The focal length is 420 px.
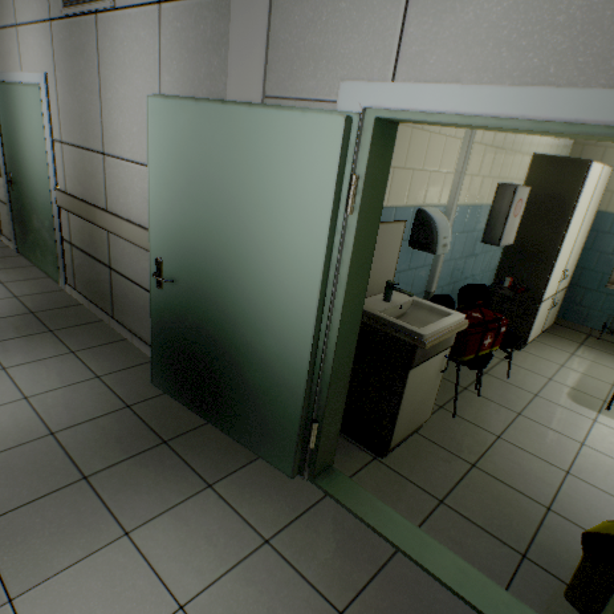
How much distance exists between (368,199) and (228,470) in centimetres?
181

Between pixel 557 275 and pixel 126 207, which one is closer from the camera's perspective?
pixel 126 207

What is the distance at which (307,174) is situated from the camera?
203 centimetres

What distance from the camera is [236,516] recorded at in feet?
7.52

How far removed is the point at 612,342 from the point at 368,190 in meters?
5.33

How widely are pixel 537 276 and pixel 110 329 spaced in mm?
4518

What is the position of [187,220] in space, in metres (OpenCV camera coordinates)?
(-0.73, -0.52, 2.63)

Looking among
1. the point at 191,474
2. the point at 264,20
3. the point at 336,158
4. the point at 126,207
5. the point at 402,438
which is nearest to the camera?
the point at 336,158

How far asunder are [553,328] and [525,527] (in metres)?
4.13

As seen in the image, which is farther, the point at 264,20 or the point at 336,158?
the point at 264,20

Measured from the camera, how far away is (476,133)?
11.3 feet

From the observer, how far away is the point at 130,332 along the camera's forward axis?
3944mm

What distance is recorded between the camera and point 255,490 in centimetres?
248

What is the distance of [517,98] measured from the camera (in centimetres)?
146

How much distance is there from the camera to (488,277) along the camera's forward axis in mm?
4926

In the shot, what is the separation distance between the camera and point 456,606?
1.96m

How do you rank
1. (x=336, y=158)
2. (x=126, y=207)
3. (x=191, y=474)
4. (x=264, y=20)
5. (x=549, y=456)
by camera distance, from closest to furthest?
(x=336, y=158) → (x=264, y=20) → (x=191, y=474) → (x=549, y=456) → (x=126, y=207)

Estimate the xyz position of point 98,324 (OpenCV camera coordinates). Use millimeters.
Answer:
(-2065, 179, 4231)

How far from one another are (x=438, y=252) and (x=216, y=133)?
1759mm

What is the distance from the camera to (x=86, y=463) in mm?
2516

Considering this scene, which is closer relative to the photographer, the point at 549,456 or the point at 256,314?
the point at 256,314

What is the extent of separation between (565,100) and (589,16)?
9.3 inches

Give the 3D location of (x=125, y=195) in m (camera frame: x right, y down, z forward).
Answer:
(-1.50, -0.91, 3.55)
